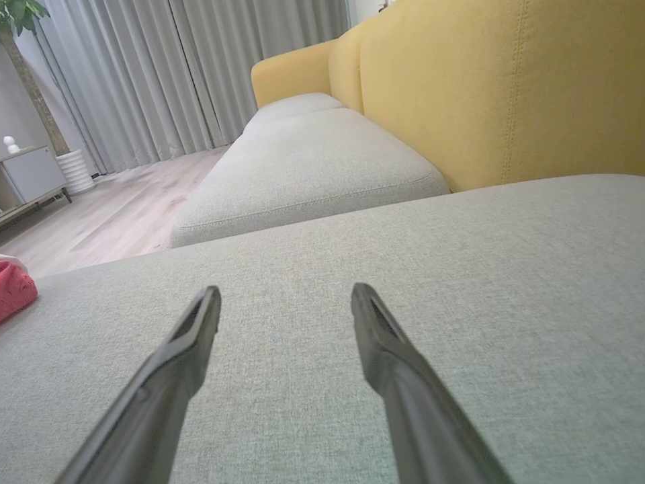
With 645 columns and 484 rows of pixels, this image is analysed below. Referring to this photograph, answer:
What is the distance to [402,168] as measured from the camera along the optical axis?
0.656 metres

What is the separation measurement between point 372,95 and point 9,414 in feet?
4.474

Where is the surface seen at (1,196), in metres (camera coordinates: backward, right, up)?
(-2.047, -2.238, 0.333)

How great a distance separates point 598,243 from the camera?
283mm

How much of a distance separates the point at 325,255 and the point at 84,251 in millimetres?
1700

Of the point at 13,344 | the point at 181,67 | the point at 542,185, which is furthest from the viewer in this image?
the point at 181,67

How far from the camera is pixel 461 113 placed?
2.066 feet

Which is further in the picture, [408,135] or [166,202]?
[166,202]

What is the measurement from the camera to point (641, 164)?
562 mm

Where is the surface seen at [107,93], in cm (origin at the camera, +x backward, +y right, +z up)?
(-320.0, -217.4, 151.8)

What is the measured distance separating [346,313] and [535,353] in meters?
0.113

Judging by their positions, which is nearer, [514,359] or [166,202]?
[514,359]

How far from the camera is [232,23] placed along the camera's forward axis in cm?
311.9

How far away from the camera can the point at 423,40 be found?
0.760 meters

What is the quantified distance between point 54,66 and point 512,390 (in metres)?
4.354

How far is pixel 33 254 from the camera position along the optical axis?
162.9 centimetres

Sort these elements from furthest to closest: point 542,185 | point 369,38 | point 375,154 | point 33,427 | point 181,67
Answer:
1. point 181,67
2. point 369,38
3. point 375,154
4. point 542,185
5. point 33,427

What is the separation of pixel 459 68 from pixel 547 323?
1.784ft

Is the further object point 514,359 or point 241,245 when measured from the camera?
point 241,245

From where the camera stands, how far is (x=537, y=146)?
54.2 centimetres

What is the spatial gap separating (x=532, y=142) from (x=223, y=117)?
339.3 centimetres

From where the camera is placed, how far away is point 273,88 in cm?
274.3

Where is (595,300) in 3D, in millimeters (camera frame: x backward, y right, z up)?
(-227, 175, -38)
